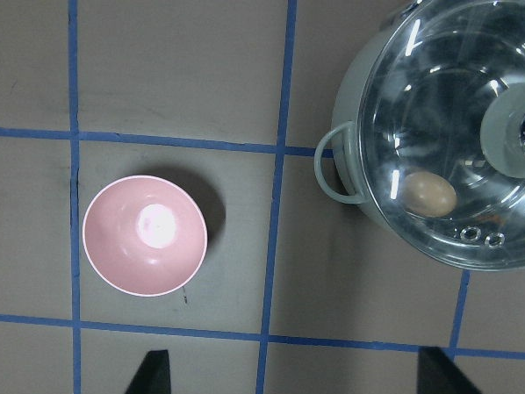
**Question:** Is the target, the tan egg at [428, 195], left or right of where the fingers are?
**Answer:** right

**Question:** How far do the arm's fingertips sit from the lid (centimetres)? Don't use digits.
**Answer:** thirty-four centimetres

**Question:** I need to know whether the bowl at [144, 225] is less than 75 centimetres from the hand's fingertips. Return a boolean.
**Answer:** true

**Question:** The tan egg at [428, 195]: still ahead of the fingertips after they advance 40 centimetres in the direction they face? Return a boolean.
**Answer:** false

